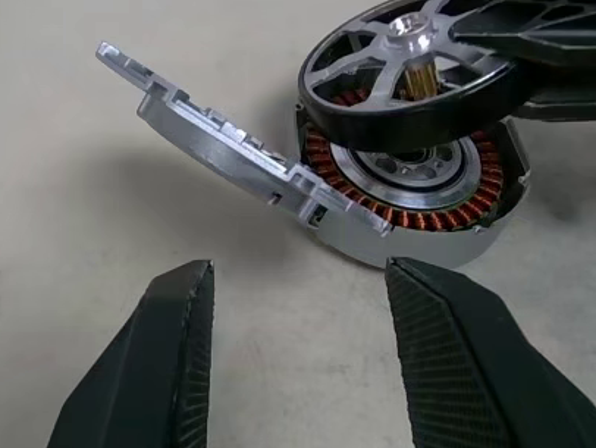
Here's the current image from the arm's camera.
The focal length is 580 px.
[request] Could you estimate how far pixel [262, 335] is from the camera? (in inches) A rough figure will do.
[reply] 7 inches.
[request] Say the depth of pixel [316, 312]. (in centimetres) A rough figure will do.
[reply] 19 centimetres.
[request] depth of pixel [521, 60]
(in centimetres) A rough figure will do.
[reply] 16 centimetres.
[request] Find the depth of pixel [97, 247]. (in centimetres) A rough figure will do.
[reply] 19 centimetres.
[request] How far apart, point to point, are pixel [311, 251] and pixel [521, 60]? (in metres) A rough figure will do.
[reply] 0.09 metres.
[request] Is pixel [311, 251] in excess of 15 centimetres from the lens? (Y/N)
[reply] Y.
